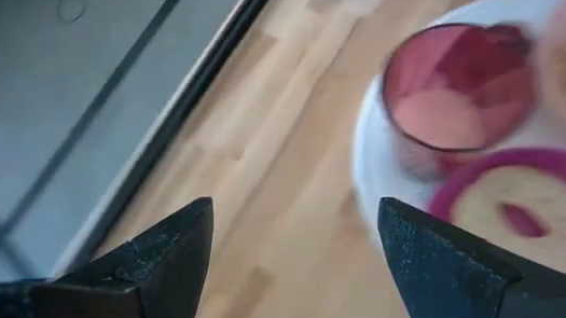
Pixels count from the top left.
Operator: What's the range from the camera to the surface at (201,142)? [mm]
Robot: Depth: 443 mm.
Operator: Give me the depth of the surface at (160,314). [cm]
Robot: About 6.6 cm from the camera.
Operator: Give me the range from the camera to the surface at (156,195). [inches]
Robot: 17.4 in.
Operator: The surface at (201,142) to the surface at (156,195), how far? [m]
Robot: Around 0.089 m, point to point.
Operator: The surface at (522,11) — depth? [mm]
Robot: Around 376 mm.
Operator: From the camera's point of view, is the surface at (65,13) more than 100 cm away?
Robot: Yes
